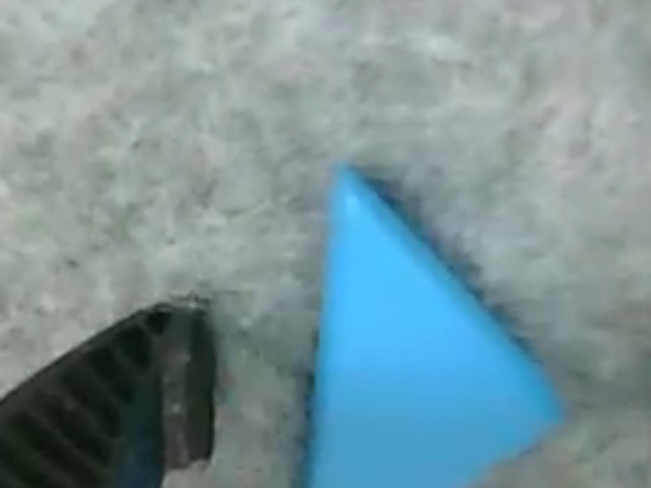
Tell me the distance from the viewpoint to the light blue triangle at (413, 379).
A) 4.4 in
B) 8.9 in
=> A
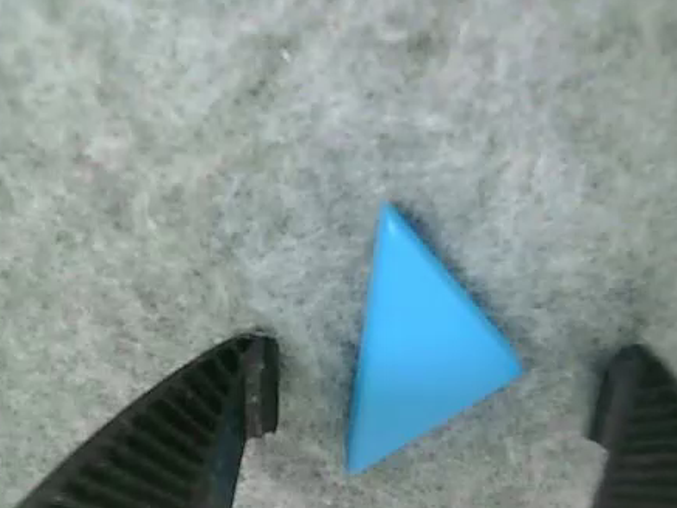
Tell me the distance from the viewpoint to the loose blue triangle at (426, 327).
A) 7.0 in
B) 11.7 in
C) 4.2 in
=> C
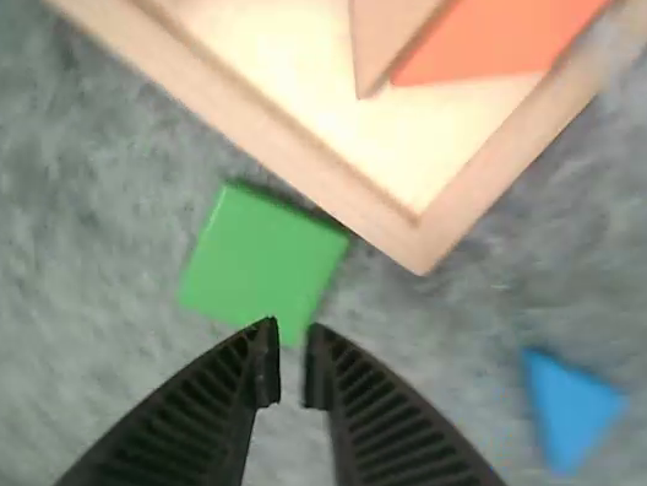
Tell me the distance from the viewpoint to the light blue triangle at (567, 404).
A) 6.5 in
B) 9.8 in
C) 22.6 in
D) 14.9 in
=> A
